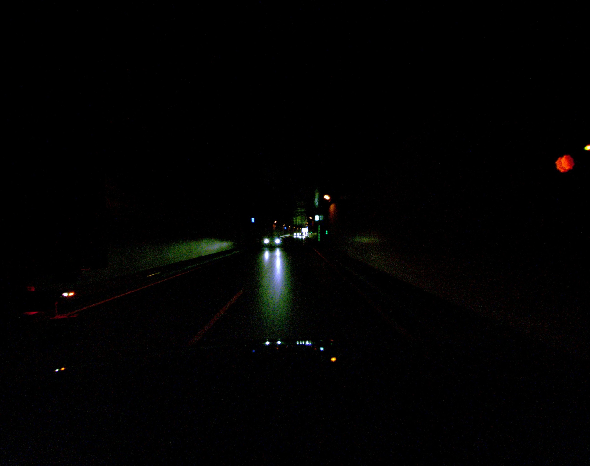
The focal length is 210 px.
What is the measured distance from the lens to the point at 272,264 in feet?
36.3

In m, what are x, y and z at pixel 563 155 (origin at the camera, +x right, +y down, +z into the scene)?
(2.66, -0.80, 2.07)

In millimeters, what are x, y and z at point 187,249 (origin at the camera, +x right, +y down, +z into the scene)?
(-5959, 808, 11375)

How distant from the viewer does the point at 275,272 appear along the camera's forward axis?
901 centimetres

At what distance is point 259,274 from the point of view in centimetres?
863

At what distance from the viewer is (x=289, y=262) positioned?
463 inches

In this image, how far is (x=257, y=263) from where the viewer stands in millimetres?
11496

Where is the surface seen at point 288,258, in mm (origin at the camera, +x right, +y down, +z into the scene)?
(-483, 1527, 13704)

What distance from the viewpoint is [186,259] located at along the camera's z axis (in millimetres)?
11238

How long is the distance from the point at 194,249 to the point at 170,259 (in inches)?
88.8

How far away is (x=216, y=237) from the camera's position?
604 inches

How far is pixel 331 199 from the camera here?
16377 mm

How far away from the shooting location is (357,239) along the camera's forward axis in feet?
31.5

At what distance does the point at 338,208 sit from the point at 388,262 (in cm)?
800
